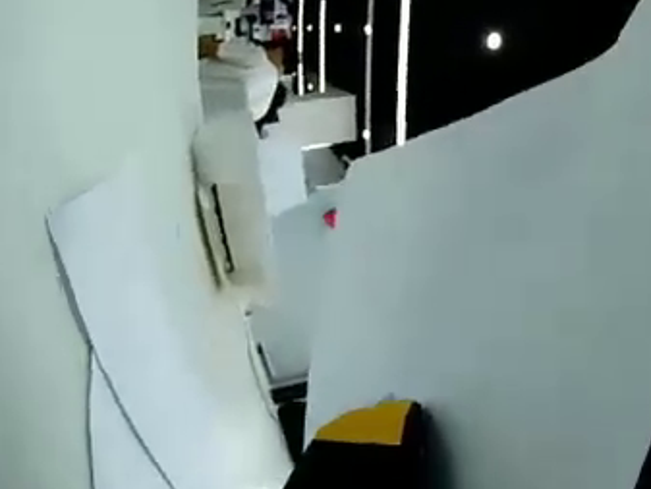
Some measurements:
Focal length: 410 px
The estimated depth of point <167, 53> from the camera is 0.57 meters.
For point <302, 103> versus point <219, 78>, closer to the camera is point <219, 78>.
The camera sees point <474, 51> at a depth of 3.07 meters.
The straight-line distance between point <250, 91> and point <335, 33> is 4.96 meters.
